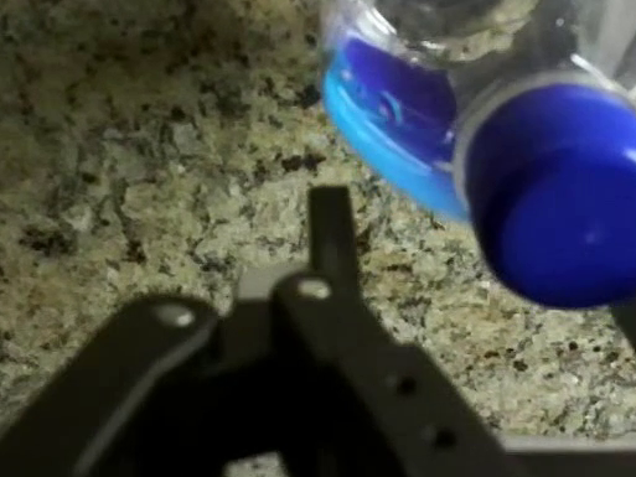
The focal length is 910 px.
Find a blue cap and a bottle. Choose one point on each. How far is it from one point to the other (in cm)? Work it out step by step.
Blue cap: at (573, 181), depth ≈ 12.3 cm
Bottle: at (512, 48), depth ≈ 15.7 cm
Offset across the image ≈ 2.2 cm
Depth offset = 15.7 - 12.3 = 3.4 cm
Straight-line distance = sqrt(offset across the image^2 + depth offset^2) = sqrt(2.2^2 + 3.4^2) = 4.0 cm
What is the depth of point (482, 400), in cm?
39.1
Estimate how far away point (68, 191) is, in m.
0.334
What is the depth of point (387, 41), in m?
0.174
